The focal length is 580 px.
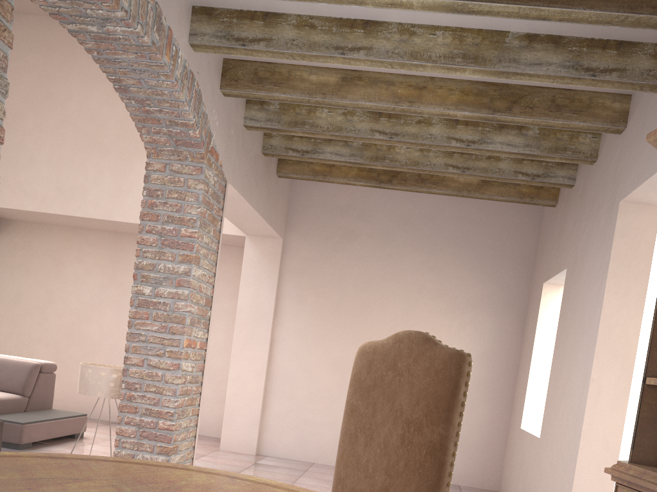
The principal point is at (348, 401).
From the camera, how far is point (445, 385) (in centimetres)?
186

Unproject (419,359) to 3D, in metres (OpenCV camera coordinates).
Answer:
(0.24, -0.14, 1.94)

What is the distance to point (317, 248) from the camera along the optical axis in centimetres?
595

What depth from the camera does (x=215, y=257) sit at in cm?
407

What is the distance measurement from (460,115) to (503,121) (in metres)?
0.27

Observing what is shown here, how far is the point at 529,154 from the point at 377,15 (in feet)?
5.11

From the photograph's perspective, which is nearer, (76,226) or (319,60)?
(319,60)

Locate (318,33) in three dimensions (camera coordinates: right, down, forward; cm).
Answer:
(-16, -197, 311)

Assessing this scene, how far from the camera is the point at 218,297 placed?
6776mm

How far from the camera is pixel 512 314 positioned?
19.0 ft

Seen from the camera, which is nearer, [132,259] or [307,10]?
[307,10]

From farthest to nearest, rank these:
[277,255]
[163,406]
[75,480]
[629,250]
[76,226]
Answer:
[76,226] > [277,255] > [163,406] > [629,250] > [75,480]

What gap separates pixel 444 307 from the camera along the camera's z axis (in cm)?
585

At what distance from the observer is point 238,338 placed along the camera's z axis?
6002 mm

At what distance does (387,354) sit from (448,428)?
0.36 m

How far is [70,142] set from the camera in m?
6.15

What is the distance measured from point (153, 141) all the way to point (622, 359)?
10.3ft

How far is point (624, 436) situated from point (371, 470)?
693 cm

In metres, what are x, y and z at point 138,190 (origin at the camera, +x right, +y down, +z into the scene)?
(-2.20, -2.21, 6.11)

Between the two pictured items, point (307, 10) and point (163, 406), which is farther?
point (163, 406)

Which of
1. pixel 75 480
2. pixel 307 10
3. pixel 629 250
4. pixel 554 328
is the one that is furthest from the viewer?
pixel 554 328

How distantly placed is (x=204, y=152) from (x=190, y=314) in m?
1.01

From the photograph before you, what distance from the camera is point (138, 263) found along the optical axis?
148 inches
